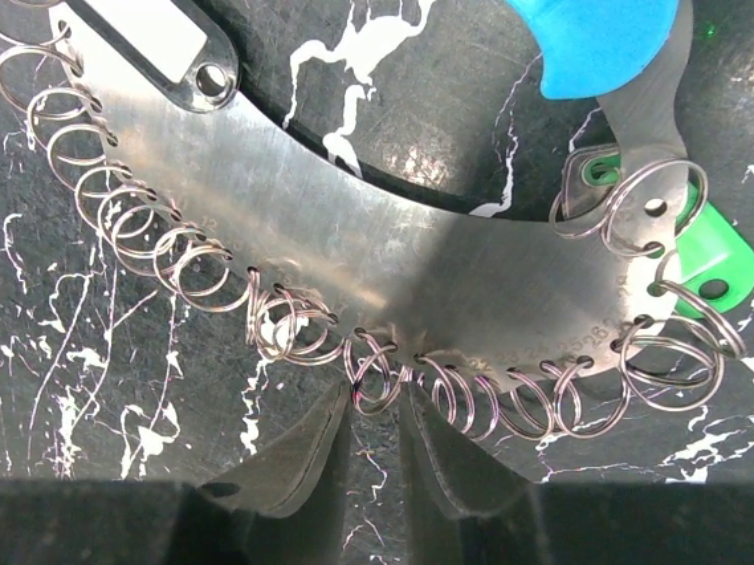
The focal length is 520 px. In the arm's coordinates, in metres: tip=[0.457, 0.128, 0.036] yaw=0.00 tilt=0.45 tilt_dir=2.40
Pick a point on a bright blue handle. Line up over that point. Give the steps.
Bright blue handle: at (598, 45)
Where the gripper would land: (390, 364)
Error right in the image ≈ 0.042 m
Error up in the image ≈ 0.090 m
Image right, in the arm's axes = (cos(yaw), sin(yaw)) = (cos(0.00), sin(0.00)) = (1.000, 0.000)
Image up, in the arm's axes = (-sin(yaw), cos(yaw)) = (0.000, 1.000)
Move = error right * image right + error up * image up = 0.042 * (1.000, 0.000) + 0.090 * (0.000, 1.000) = (0.042, 0.090) m
Goal = tip + move = (0.457, 0.128) + (0.042, 0.090) = (0.499, 0.218) m
Length of the move = sqrt(0.042^2 + 0.090^2) = 0.099 m
Lined up to begin with (within 0.02 m)? 0.099 >= 0.02, so no
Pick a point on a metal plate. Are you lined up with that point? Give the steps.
Metal plate: at (489, 297)
Where the gripper would land: (390, 364)
Error right in the image ≈ 0.028 m
Error up in the image ≈ 0.030 m
Image right, in the arm's axes = (cos(yaw), sin(yaw)) = (cos(0.00), sin(0.00)) = (1.000, 0.000)
Image up, in the arm's axes = (-sin(yaw), cos(yaw)) = (0.000, 1.000)
Move = error right * image right + error up * image up = 0.028 * (1.000, 0.000) + 0.030 * (0.000, 1.000) = (0.028, 0.030) m
Goal = tip + move = (0.457, 0.128) + (0.028, 0.030) = (0.485, 0.158) m
Length of the move = sqrt(0.028^2 + 0.030^2) = 0.041 m
Lined up (within 0.02 m)? 0.041 >= 0.02, so no
